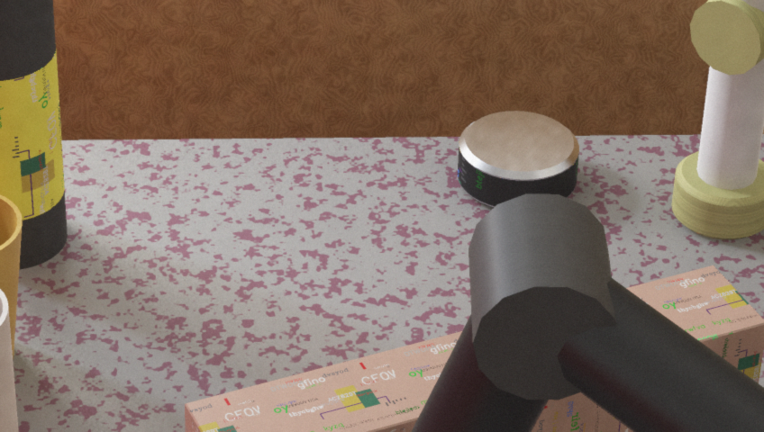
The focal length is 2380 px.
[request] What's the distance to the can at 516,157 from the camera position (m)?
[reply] Estimated at 1.66 metres.
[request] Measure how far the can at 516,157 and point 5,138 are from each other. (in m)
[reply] 0.36 metres
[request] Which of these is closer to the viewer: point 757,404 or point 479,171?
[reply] Point 757,404 sits closer.
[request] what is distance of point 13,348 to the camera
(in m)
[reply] I'd say 1.52 metres.
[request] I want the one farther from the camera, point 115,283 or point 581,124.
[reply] Point 581,124 is the farther one.
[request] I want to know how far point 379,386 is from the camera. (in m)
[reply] It's about 1.22 metres away.
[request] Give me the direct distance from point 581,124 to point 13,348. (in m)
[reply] Roughly 0.61 metres.
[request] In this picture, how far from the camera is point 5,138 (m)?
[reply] Its depth is about 1.54 metres.
